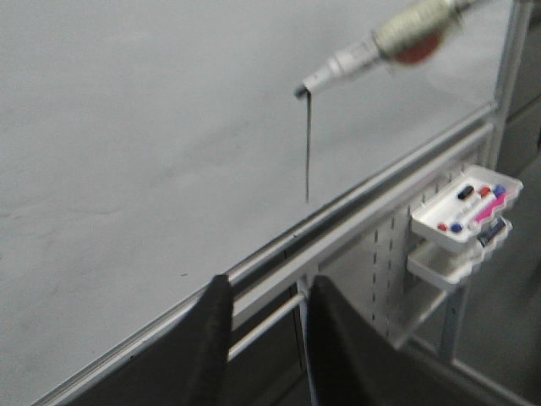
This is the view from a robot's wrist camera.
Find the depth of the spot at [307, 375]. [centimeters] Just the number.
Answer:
58.1
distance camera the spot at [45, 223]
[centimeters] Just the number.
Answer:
26.1
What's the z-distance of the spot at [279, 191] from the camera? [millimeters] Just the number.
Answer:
398
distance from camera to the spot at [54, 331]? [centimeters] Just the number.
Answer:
28.9
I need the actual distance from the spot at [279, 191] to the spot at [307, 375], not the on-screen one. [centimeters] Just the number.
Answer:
31.9
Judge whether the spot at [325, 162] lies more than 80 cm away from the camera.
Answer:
No
